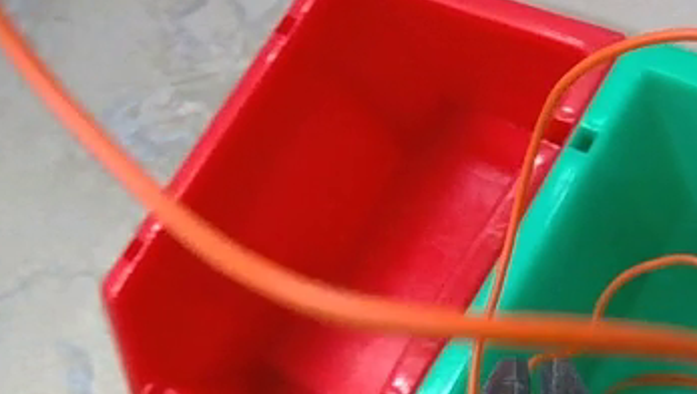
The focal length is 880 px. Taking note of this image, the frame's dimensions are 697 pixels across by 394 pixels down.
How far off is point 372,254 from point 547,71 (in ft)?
0.365

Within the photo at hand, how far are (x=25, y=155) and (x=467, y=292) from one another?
32.2 cm

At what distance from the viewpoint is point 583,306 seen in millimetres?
254

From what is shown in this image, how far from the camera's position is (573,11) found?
35.2 centimetres

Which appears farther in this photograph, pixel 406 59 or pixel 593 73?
pixel 406 59

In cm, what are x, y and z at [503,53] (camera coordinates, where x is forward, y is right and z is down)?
(28.3, 5.0, -4.6)

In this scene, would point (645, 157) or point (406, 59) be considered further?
point (406, 59)

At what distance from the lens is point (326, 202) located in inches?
13.46

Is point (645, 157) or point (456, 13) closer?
point (645, 157)

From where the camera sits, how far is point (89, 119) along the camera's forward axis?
1.519 ft

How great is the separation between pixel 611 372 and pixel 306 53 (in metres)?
0.149

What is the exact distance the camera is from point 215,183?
0.306 meters

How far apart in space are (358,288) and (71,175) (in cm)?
18.4

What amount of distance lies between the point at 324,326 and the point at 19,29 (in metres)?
0.291

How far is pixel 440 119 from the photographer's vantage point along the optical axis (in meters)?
0.353

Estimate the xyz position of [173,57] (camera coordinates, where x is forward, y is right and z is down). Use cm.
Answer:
(46.3, -8.1, -6.7)

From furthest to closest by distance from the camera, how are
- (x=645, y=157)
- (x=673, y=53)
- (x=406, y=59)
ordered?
(x=406, y=59) → (x=645, y=157) → (x=673, y=53)

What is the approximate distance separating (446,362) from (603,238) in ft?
0.204

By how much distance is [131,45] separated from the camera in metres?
0.483

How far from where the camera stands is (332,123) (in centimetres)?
33.1

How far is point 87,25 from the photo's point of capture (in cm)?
50.9

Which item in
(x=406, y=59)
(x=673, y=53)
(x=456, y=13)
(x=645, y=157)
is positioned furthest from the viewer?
(x=406, y=59)

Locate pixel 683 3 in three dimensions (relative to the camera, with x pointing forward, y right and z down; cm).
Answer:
(32.7, 12.9, -7.6)
